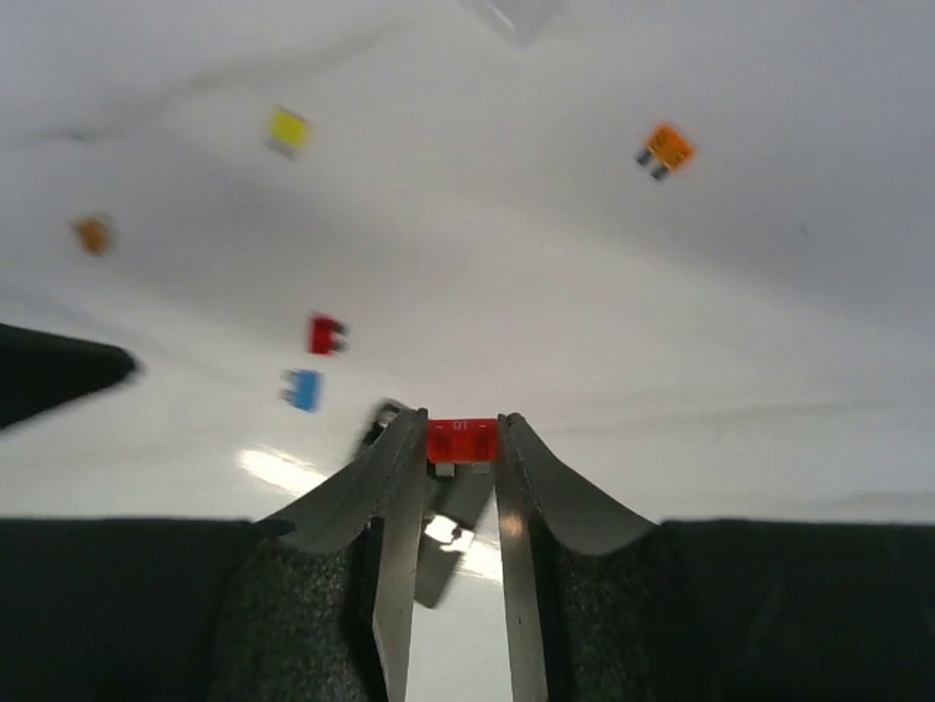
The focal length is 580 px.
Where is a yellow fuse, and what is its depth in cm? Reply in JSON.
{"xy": [287, 125], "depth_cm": 28.7}
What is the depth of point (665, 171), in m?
0.252
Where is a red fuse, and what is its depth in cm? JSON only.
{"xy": [456, 439], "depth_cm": 14.4}
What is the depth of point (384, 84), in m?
0.275
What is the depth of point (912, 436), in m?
0.242
